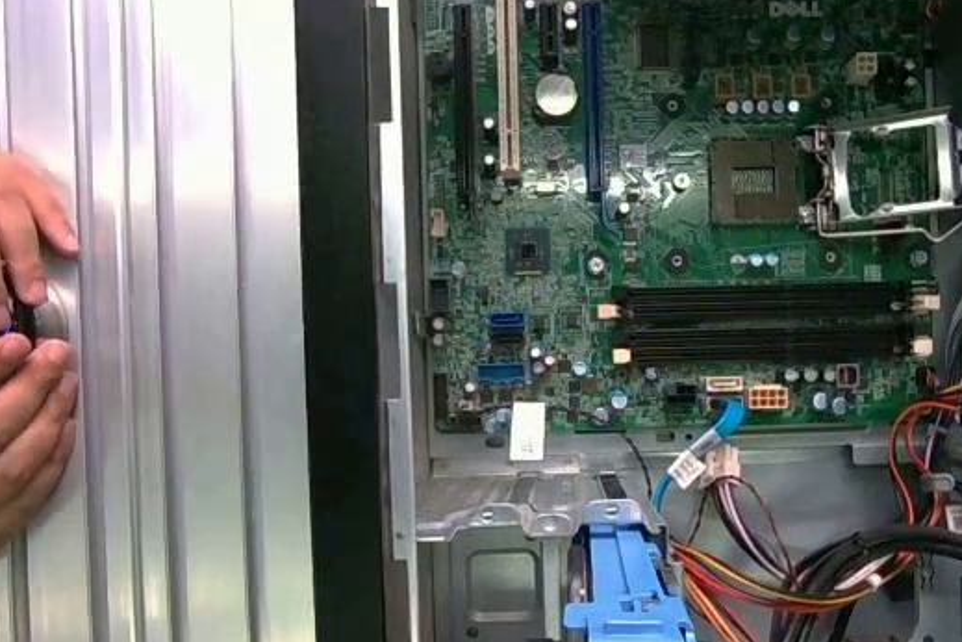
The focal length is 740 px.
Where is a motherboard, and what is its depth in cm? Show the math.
Location: (638, 268)
Endpoints: (428, 183), (939, 179)
Size in the image = sqrt((939 - 428)^2 + (183 - 179)^2) = 511 px
Physical size: about 24.4 cm
Distance = focal length * physical size / size in the image = 740 * 24.4 / 511 = 35.3 cm
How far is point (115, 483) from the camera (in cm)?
36.8
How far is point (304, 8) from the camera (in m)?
0.194
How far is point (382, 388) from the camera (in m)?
0.201
